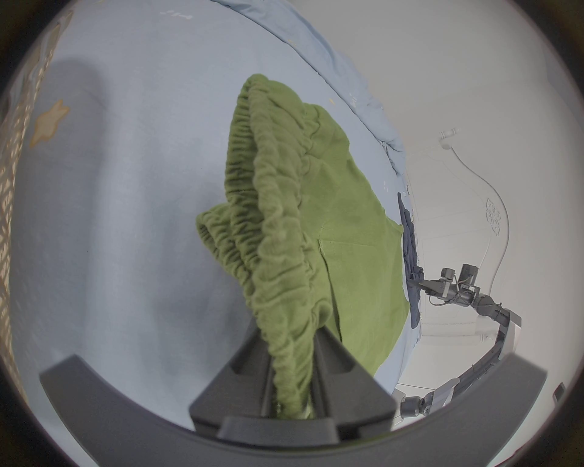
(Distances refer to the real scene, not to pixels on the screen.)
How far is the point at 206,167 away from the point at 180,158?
17 millimetres

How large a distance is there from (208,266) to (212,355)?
0.177 feet

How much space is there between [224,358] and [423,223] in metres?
1.22

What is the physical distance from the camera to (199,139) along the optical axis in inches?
3.42

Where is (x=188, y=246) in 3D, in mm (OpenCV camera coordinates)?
(-56, 7, 77)

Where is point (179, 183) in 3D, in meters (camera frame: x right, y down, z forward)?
(-0.065, -0.029, 0.077)

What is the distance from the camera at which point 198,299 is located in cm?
7.5

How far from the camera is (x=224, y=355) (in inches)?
3.01

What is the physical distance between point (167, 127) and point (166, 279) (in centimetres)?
9.3

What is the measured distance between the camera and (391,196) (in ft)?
1.59

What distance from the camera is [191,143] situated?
3.27 inches

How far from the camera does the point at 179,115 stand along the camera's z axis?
0.08m

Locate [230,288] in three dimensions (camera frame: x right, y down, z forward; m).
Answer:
(-0.037, 0.034, 0.089)

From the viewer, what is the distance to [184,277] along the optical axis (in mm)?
72

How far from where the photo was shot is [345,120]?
1.020 feet

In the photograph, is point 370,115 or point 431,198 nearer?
point 370,115

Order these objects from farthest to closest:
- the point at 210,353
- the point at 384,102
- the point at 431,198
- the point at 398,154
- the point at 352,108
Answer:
the point at 384,102
the point at 431,198
the point at 398,154
the point at 352,108
the point at 210,353

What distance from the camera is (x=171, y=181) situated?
7.3 centimetres

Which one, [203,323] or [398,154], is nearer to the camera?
[203,323]

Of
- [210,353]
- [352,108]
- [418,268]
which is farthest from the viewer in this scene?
[418,268]

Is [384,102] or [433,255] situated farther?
[384,102]

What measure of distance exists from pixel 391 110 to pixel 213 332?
1981 millimetres

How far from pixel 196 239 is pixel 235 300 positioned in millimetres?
43
